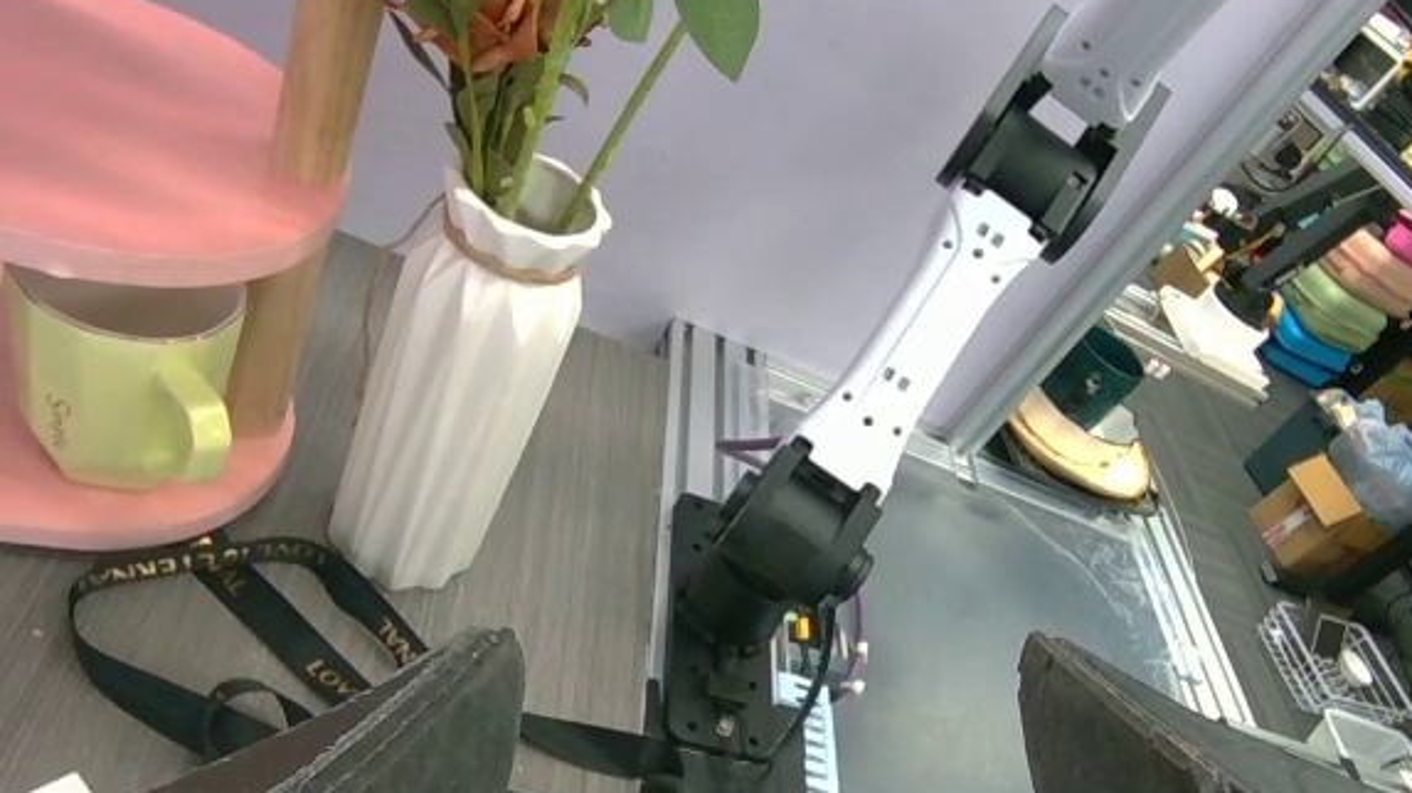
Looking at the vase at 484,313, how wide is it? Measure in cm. 7.5 centimetres
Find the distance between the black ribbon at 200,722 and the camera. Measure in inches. 16.7 inches
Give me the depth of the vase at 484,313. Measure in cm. 40.7 centimetres
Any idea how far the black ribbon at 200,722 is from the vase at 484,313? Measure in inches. 8.7 inches
